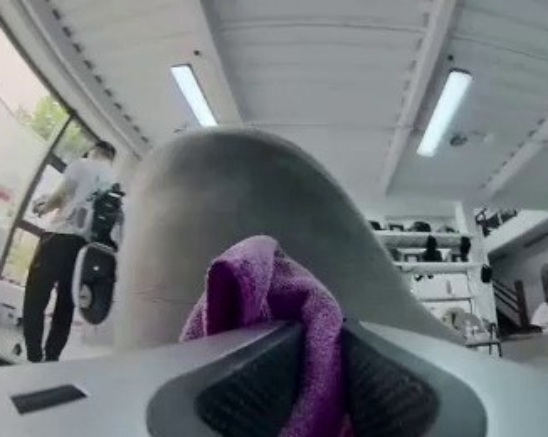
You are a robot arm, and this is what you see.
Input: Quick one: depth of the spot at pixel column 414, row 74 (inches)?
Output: 80.1 inches
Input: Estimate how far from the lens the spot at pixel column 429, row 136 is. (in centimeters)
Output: 234.2 centimeters
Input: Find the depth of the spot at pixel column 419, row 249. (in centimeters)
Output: 339.7 centimeters
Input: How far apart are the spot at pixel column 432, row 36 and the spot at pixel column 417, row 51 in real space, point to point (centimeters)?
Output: 31.8 centimeters
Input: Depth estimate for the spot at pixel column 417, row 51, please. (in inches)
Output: 72.6 inches
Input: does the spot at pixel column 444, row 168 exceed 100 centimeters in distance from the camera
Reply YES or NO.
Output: YES
